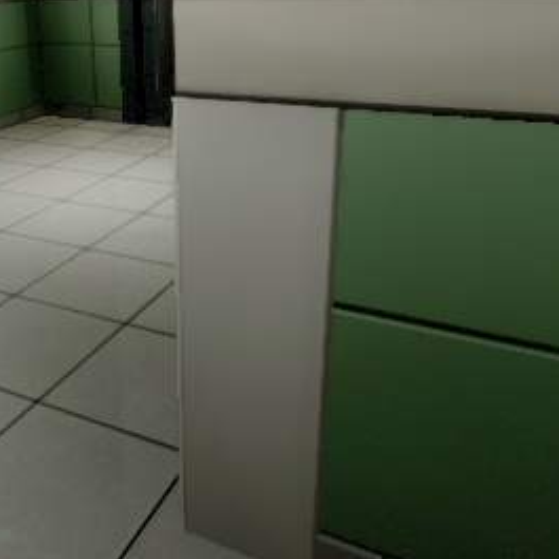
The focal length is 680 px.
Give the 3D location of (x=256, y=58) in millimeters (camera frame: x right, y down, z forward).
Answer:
(-41, -355, 1048)

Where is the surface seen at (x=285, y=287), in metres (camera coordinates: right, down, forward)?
(0.00, 0.01, 1.23)

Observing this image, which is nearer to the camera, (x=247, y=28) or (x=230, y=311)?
(x=247, y=28)

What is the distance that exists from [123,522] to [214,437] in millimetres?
341

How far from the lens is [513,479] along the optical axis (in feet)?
4.18

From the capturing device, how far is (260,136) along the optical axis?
1.13 meters

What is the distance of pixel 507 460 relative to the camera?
126cm

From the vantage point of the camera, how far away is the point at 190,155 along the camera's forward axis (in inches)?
46.5

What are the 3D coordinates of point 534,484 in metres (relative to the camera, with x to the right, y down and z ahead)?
(0.39, 0.32, 1.26)

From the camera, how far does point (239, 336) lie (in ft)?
4.28

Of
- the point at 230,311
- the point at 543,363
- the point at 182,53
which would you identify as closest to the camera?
the point at 182,53

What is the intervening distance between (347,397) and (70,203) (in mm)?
2523

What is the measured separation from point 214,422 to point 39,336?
3.50 feet

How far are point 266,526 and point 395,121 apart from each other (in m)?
0.87

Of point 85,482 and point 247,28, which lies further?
point 85,482

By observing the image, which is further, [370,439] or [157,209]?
[157,209]

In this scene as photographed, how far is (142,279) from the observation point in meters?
2.67

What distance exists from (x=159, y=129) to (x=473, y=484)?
4.17 meters

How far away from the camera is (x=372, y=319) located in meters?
1.23

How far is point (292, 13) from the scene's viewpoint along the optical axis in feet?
3.29

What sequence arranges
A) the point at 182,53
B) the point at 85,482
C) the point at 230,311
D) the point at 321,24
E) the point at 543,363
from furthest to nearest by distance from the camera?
the point at 85,482
the point at 230,311
the point at 543,363
the point at 182,53
the point at 321,24

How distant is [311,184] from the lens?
1.13 m

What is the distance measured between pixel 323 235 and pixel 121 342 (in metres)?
1.26
